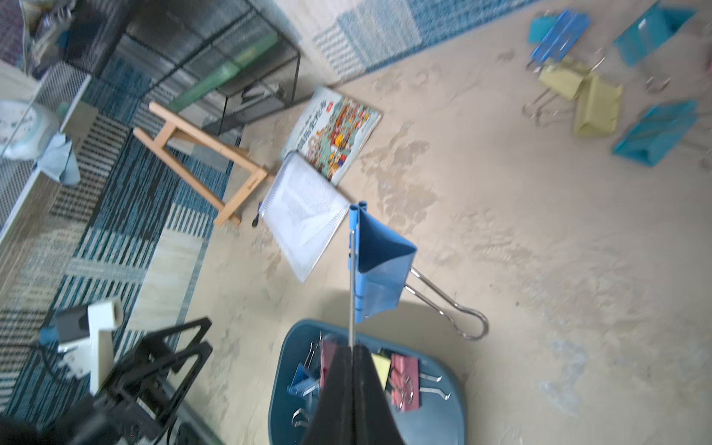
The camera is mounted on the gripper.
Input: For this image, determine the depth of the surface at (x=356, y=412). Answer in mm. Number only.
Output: 67
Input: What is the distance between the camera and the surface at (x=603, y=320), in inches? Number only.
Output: 9.1
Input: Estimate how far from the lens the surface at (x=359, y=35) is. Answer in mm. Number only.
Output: 495
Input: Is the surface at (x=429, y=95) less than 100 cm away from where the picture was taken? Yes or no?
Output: yes
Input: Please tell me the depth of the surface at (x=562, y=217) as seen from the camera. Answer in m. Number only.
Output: 0.273
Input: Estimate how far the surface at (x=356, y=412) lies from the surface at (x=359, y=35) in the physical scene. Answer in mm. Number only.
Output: 578
